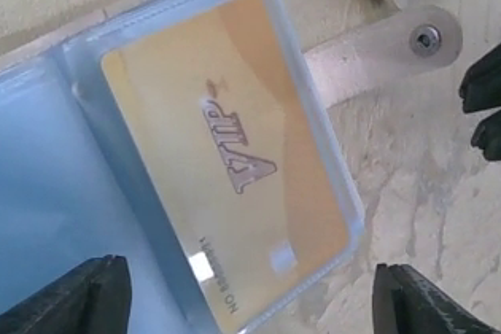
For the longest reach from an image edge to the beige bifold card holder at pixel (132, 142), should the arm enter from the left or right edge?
right

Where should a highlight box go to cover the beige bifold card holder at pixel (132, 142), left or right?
left

